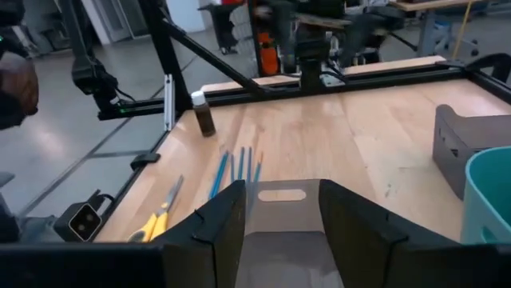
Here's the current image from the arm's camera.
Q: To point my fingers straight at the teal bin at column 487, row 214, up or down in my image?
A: Needs to go down.
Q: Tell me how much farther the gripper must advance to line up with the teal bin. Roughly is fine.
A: Estimated 2 inches.
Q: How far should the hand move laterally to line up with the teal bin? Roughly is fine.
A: 6 inches right, more or less.
